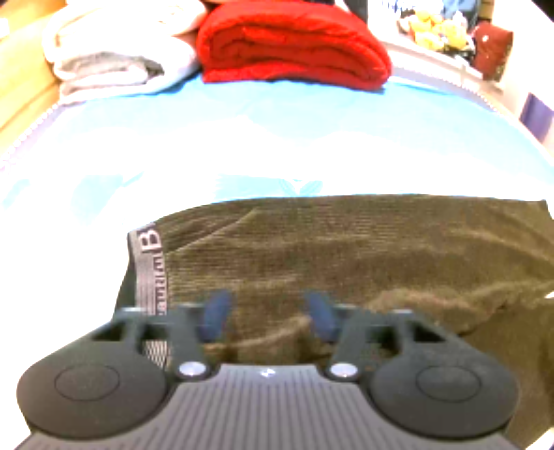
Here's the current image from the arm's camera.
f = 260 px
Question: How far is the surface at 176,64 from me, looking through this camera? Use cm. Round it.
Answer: 56 cm

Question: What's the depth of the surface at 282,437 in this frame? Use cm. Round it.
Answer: 4 cm

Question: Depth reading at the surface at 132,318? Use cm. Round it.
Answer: 8 cm

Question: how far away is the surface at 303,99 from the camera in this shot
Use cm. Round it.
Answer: 59 cm

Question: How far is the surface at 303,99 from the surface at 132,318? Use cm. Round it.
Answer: 64 cm

